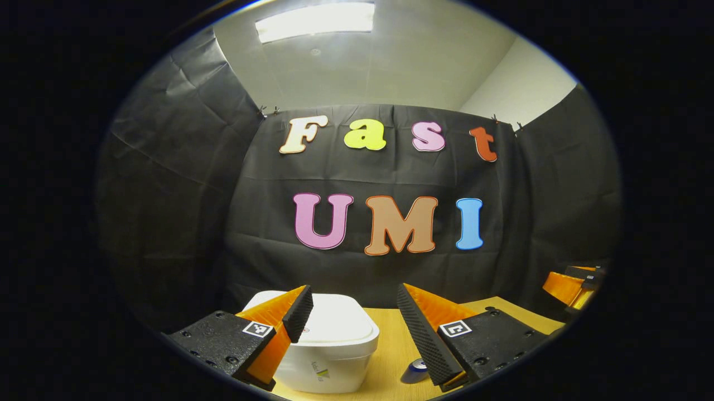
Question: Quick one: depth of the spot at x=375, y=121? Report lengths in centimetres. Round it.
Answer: About 91 cm

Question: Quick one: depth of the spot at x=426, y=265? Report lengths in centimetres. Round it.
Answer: About 74 cm

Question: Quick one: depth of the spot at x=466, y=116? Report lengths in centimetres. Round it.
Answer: About 85 cm

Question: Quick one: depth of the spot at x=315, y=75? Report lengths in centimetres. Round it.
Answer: About 147 cm

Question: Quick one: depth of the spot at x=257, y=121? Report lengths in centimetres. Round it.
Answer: About 95 cm

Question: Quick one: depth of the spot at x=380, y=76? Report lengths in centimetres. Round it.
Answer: About 151 cm

